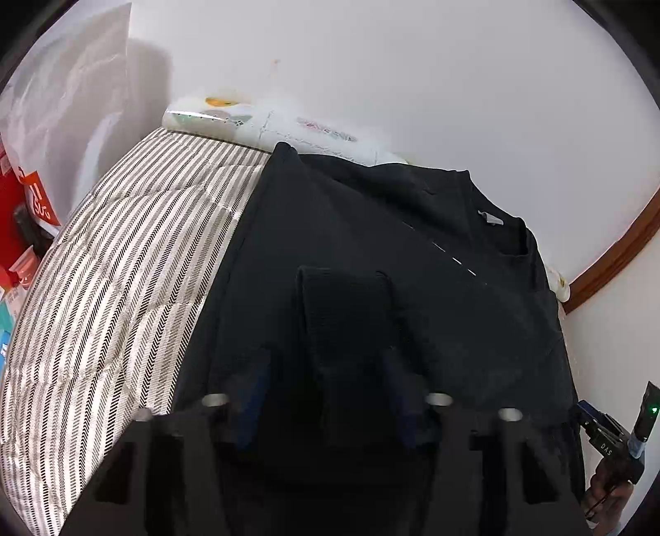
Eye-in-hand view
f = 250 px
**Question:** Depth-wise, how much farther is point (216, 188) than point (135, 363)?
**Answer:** About 8.2 centimeters further away.

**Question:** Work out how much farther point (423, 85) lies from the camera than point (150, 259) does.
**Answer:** Roughly 6.6 centimeters.

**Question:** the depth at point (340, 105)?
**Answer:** It's roughly 22.0 centimeters from the lens.

